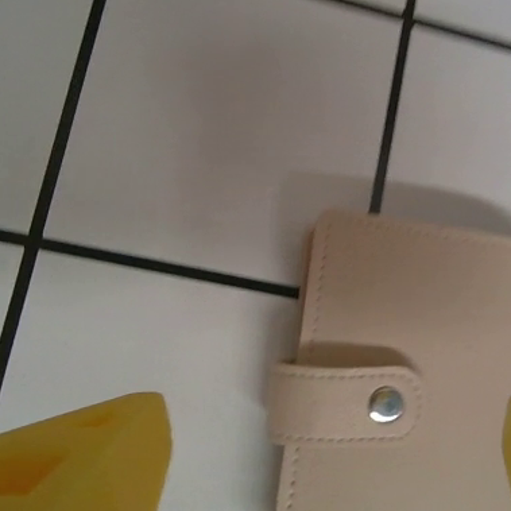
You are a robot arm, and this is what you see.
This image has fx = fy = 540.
The small metal snap at <386, 405> is approximately 1 cm in width.
In camera coordinates, the small metal snap at <386, 405> has a depth of 15 cm.
Relative to the camera, the small tan folding card holder at <419, 370> sits at a depth of 16 cm.
